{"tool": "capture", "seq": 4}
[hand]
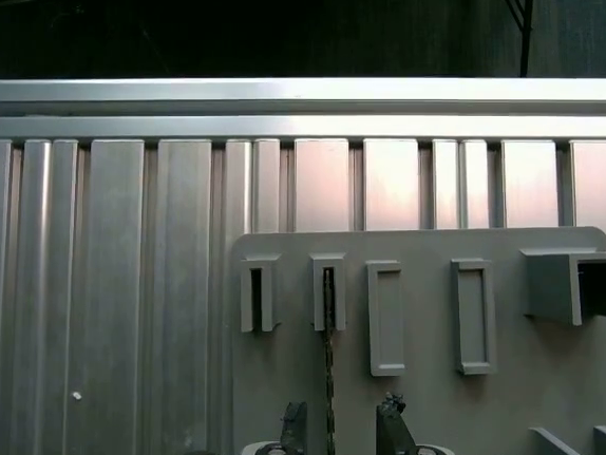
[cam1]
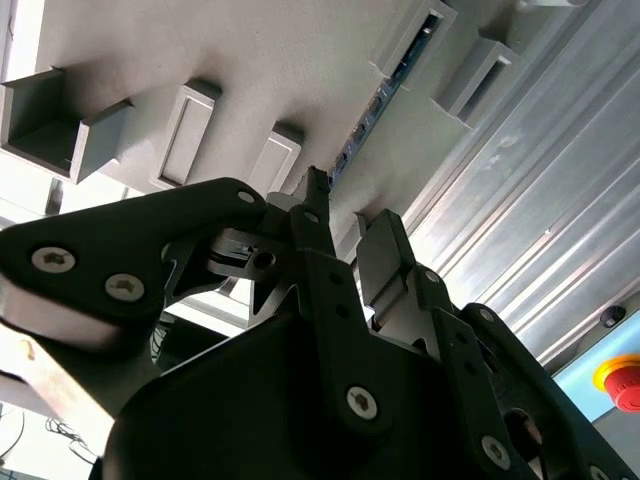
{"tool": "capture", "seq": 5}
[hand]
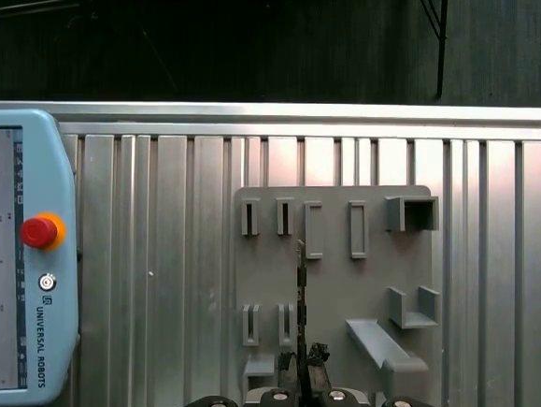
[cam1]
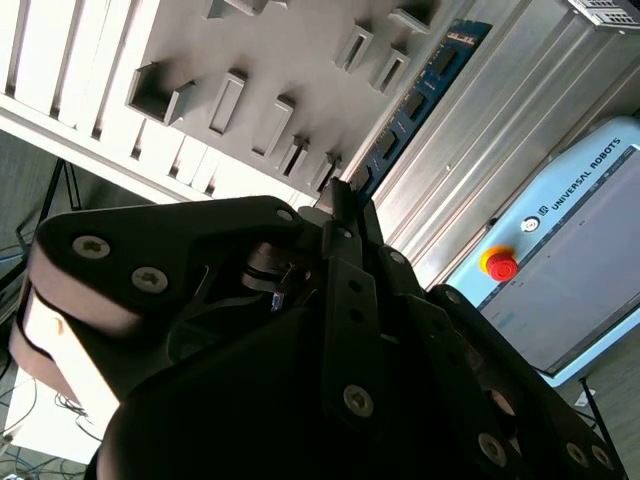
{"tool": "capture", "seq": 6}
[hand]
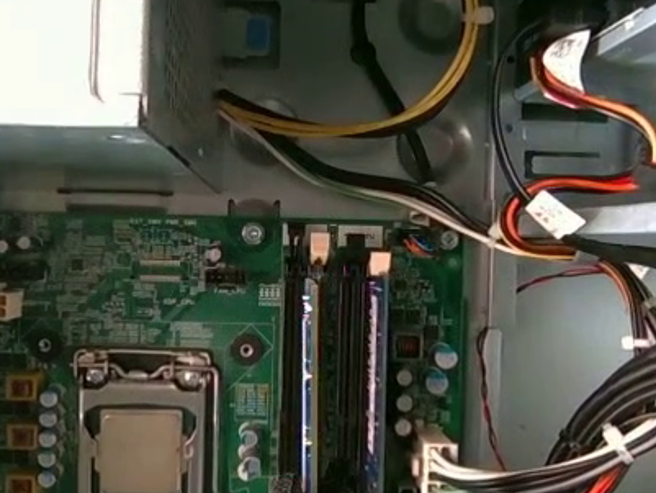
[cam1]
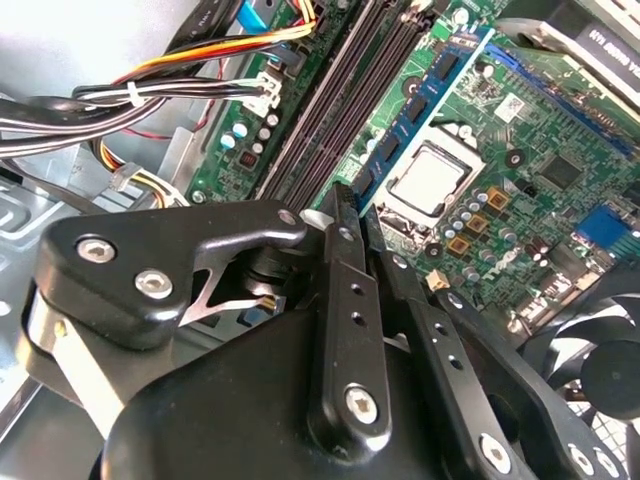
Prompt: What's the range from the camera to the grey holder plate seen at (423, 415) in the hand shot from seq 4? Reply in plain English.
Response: The camera sees the grey holder plate seen at (423, 415) in the hand shot from seq 4 at a depth of 223 mm.

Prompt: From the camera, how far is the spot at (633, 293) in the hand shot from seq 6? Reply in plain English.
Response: From where the picture was taken, the spot at (633, 293) in the hand shot from seq 6 is about 218 mm away.

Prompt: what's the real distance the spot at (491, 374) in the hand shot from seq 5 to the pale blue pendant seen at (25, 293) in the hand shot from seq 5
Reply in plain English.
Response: Measured point to point, the spot at (491, 374) in the hand shot from seq 5 and the pale blue pendant seen at (25, 293) in the hand shot from seq 5 are 488 mm apart.

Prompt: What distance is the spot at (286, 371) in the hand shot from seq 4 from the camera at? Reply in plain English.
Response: Along the camera's viewing axis, the spot at (286, 371) in the hand shot from seq 4 is 226 mm out.

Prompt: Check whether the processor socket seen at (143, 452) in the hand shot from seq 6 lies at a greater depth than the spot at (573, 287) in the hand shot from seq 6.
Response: No

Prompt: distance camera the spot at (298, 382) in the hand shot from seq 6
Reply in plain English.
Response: The spot at (298, 382) in the hand shot from seq 6 has a depth from the camera of 238 mm.

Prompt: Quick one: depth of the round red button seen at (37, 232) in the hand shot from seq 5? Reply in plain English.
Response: By my estimate, the round red button seen at (37, 232) in the hand shot from seq 5 is 345 mm from the camera.

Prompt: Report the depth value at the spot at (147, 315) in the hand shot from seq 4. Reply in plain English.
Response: From the lens, the spot at (147, 315) in the hand shot from seq 4 is about 234 mm away.

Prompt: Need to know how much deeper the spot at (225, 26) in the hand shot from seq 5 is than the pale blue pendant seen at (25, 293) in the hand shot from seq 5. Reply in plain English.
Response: The camera's distance to the spot at (225, 26) in the hand shot from seq 5 is greater than its distance to the pale blue pendant seen at (25, 293) in the hand shot from seq 5 by 882 mm.

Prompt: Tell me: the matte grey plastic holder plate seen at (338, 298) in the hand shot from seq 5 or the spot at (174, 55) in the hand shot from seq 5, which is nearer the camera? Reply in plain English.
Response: Weighing the matte grey plastic holder plate seen at (338, 298) in the hand shot from seq 5 against the spot at (174, 55) in the hand shot from seq 5 for camera distance, the nearer is the matte grey plastic holder plate seen at (338, 298) in the hand shot from seq 5.

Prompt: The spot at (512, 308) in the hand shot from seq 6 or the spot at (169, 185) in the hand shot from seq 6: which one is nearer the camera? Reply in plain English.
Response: Of the spot at (512, 308) in the hand shot from seq 6 and the spot at (169, 185) in the hand shot from seq 6, the shallower in depth is the spot at (169, 185) in the hand shot from seq 6.

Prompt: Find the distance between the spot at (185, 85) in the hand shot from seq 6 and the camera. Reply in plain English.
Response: In camera coordinates, the spot at (185, 85) in the hand shot from seq 6 has a depth of 145 mm.

